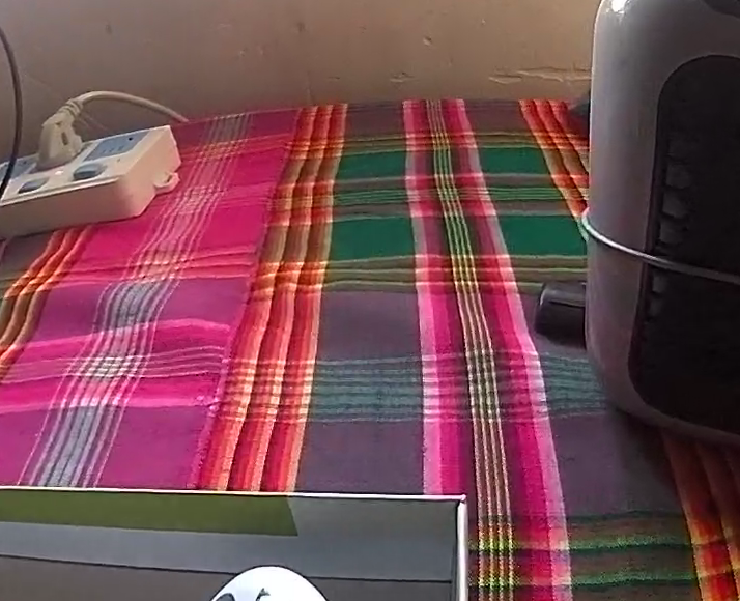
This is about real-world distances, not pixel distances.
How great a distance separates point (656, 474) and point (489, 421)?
0.054 metres

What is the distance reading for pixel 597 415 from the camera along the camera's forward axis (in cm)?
18.8

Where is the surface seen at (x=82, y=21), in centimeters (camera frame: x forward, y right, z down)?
(43.0, -20.6, -23.2)

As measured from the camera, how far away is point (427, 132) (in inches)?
14.94

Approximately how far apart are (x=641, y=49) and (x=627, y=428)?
11.1 centimetres

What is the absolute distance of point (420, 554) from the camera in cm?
13.6

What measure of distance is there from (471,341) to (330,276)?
0.227 ft

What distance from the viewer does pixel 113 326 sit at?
24.6 centimetres

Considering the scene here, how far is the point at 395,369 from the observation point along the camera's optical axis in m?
0.211

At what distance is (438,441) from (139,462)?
0.094 m

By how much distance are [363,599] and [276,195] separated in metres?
0.230

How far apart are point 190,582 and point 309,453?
0.176 ft

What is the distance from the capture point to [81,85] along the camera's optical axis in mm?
459

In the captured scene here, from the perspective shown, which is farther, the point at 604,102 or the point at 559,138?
the point at 559,138

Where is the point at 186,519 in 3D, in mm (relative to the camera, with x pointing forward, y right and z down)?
(135, -42, 50)

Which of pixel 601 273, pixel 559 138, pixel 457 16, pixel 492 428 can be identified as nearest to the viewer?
pixel 601 273

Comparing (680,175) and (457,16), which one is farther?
(457,16)

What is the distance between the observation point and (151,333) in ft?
0.781

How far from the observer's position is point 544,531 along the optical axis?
0.157 metres

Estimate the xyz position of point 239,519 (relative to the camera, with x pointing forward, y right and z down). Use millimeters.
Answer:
(134, -29, 49)

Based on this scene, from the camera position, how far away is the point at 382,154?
0.356m

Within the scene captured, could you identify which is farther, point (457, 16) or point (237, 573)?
point (457, 16)

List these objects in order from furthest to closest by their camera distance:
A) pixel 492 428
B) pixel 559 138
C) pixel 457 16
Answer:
pixel 457 16, pixel 559 138, pixel 492 428
